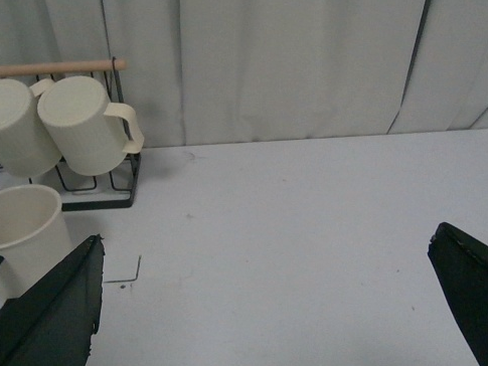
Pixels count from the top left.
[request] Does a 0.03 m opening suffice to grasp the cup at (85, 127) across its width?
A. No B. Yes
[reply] A
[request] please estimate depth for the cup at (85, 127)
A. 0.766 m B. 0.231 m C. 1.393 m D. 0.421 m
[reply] D
